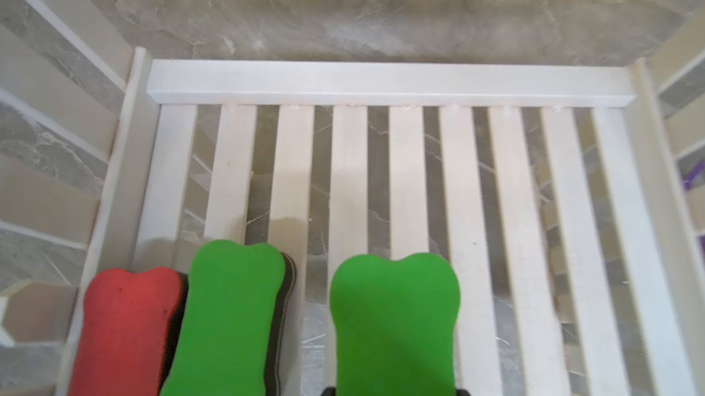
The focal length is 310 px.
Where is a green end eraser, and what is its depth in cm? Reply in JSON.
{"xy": [395, 301], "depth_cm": 8.5}
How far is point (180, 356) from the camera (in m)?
0.118
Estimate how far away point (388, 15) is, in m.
0.367
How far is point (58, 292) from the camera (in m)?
0.119
